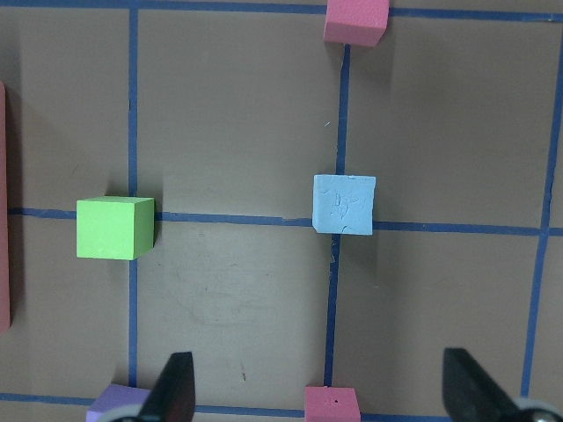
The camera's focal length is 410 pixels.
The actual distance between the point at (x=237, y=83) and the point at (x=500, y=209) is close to 336 mm.
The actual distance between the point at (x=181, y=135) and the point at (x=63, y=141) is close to 139 mm.
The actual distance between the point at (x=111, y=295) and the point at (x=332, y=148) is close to 319 mm.
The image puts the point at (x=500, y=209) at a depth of 471 mm.
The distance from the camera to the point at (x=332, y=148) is 469 mm.
